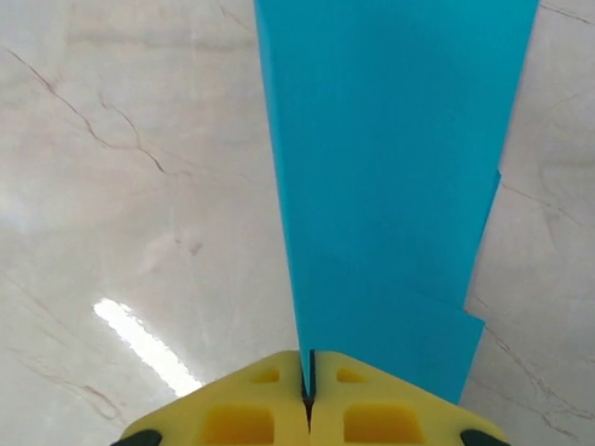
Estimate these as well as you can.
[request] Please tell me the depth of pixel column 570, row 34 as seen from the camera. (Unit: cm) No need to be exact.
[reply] Roughly 12 cm.
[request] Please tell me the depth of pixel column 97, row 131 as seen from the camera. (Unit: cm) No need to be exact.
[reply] Roughly 15 cm.
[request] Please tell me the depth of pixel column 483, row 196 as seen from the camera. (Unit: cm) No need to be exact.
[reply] Roughly 12 cm.
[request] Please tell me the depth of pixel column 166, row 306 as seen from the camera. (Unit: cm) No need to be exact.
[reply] Roughly 14 cm.
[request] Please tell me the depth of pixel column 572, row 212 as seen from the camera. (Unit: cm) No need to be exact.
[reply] Roughly 12 cm.
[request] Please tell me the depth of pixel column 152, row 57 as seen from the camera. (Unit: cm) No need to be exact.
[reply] Roughly 15 cm.
